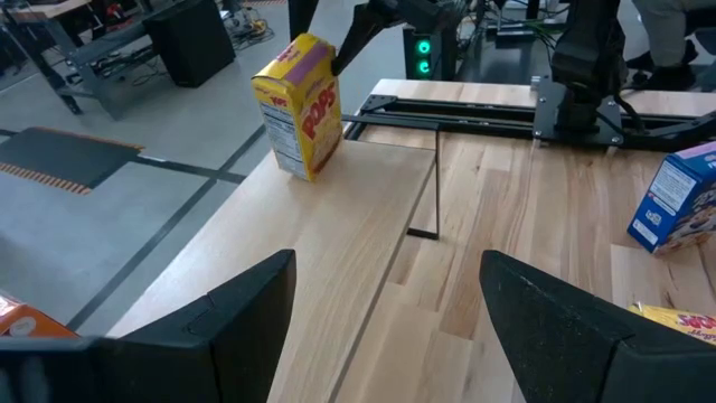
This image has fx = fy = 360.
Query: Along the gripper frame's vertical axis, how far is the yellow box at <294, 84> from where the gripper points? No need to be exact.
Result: 5 cm up
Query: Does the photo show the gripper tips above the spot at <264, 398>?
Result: yes
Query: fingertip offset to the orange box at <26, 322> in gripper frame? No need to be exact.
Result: 17 cm to the left; 6 cm down; 4 cm forward
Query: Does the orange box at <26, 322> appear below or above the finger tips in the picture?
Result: below
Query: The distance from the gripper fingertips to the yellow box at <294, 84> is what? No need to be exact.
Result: 24 cm
